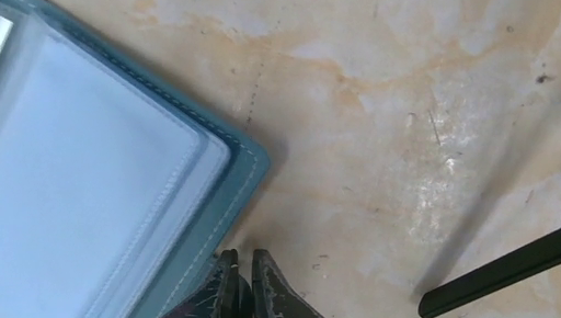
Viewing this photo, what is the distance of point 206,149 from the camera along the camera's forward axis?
14.3 cm

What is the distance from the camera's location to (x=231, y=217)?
0.149m

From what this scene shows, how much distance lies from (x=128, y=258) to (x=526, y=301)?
0.130 m

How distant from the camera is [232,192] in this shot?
0.147 meters

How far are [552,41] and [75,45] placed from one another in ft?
0.442

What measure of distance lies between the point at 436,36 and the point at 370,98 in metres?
0.024

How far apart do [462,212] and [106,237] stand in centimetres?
11.4

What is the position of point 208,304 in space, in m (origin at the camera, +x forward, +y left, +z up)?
(0.095, 0.015, -0.030)

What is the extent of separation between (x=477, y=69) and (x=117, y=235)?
0.395 feet

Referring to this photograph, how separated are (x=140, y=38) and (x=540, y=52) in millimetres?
113

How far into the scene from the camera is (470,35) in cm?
13.5

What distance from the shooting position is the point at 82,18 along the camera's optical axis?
0.140 m

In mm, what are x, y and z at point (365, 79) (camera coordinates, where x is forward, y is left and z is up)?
(139, -24, 23)

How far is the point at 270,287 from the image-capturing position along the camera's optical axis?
10.7cm

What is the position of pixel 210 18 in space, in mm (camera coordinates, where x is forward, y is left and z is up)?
(138, 20, 40)

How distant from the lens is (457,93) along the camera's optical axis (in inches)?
5.45

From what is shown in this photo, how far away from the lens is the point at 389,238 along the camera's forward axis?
0.149 meters

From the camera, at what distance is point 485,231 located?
0.147 m
